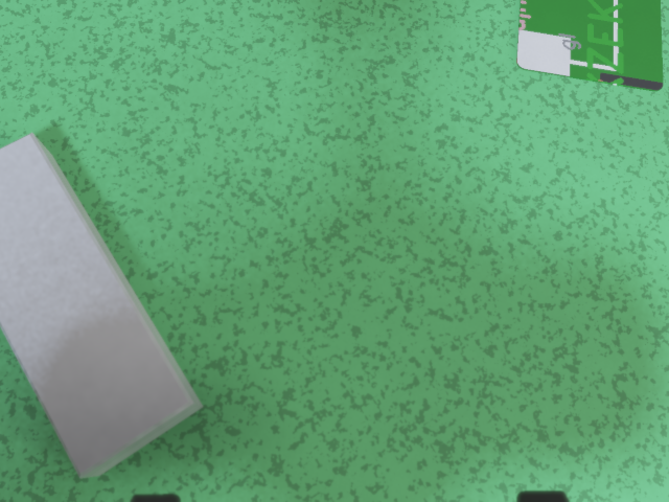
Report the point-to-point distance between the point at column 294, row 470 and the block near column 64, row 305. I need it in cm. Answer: About 7.8 cm.
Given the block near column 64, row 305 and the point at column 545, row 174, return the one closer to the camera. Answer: The nearer one is the block near column 64, row 305.
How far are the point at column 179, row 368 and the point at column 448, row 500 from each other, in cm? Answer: Just about 8.5 cm.
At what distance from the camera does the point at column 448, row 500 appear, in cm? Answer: It's 16.4 cm away.
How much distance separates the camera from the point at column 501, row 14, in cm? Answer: I'd say 21.8 cm.
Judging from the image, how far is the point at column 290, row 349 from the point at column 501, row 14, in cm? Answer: They're about 14.7 cm apart.
